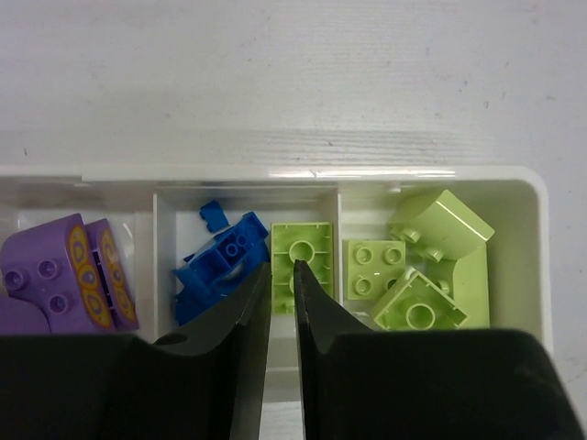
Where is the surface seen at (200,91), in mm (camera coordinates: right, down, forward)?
(-56, -78, 214)

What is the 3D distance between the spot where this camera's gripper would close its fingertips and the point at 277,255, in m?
0.040

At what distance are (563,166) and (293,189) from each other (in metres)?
0.185

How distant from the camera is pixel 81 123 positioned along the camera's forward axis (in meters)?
0.208

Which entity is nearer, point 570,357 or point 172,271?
point 172,271

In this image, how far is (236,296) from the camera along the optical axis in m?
0.104

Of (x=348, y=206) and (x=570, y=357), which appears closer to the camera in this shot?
(x=348, y=206)

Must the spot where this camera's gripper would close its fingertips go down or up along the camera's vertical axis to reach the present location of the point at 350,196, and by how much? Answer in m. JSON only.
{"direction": "up", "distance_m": 0.032}

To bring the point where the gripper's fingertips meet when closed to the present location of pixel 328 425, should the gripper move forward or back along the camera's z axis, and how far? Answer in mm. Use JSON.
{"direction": "back", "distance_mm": 102}

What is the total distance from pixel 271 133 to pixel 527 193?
13.7 cm

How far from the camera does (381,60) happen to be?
0.223 metres

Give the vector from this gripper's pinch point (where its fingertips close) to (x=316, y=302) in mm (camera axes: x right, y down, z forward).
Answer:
(11, 2, -51)

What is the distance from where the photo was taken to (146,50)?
0.697ft

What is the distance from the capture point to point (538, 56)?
0.232 metres

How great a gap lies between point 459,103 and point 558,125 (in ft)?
0.222

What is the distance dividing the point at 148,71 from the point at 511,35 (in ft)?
0.751

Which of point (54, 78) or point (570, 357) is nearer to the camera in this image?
point (54, 78)

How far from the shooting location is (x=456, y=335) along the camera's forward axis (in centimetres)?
3.4

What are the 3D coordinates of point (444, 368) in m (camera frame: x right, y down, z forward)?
(0.013, 0.013, 0.032)

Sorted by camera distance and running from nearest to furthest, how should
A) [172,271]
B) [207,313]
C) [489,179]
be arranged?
[207,313] → [489,179] → [172,271]

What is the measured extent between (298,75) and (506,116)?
13.5cm

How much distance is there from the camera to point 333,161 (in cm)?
21.9

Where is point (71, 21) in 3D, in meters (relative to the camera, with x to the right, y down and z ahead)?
(-0.131, -0.118, 0.209)

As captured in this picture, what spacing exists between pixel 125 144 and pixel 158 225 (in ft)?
0.221

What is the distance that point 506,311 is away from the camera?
6.99 inches

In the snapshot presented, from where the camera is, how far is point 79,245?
0.173m

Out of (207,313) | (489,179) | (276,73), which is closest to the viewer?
(207,313)
